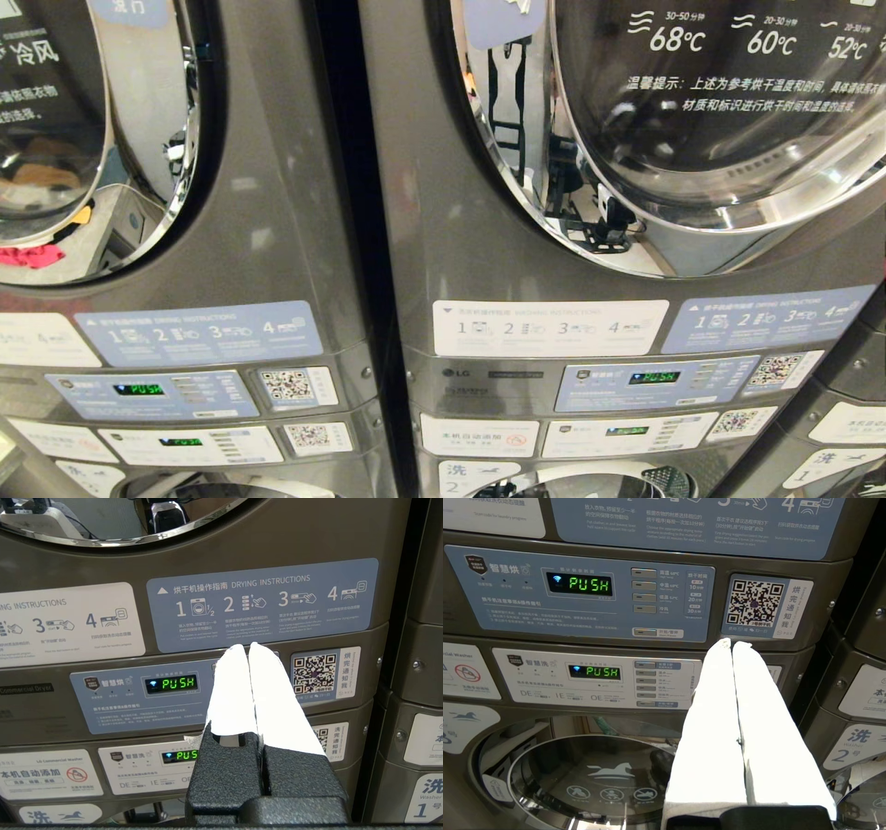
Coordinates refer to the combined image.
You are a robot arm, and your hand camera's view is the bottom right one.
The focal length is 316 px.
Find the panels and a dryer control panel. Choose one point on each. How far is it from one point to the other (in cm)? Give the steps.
Panels: at (614, 612), depth ~ 37.3 cm
Dryer control panel: at (579, 592), depth ~ 35.5 cm
Difference in the image plane ~ 4.0 cm
Depth difference = 37.3 - 35.5 = 1.8 cm
Total distance = sqrt(difference in the image plane**2 + depth difference**2) = sqrt(4.0**2 + 1.8**2) = 4.4 cm
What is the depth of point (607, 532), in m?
0.31
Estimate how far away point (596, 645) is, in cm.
40.9
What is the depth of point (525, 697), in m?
0.47
